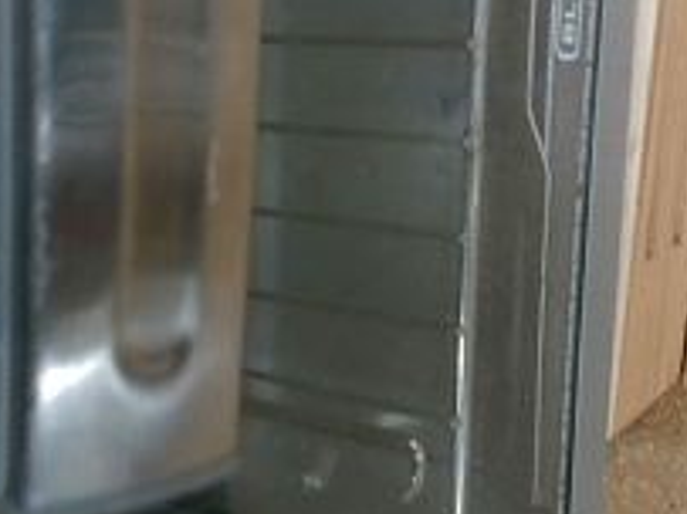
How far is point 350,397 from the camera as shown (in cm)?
21.7

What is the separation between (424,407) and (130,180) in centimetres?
13.8

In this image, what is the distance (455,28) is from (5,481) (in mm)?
131

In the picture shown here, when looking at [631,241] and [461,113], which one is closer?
[461,113]

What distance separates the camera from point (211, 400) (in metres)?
0.09

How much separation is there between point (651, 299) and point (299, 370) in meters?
0.10

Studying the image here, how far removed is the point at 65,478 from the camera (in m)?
0.08

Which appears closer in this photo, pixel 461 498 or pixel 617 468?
pixel 461 498

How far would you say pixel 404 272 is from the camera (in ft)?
0.67

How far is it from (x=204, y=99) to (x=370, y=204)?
0.411 feet

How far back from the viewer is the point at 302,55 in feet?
0.68

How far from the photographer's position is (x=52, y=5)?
0.07 m

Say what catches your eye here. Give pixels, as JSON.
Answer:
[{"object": "glass", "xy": [397, 235]}]

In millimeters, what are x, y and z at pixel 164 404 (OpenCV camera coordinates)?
(-15, 12, 86)

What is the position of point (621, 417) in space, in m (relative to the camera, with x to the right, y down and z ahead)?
(0.070, 0.041, 0.263)

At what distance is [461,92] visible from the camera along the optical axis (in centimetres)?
19.2

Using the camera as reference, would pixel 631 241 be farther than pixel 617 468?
No

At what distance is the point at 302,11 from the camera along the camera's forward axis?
8.15 inches
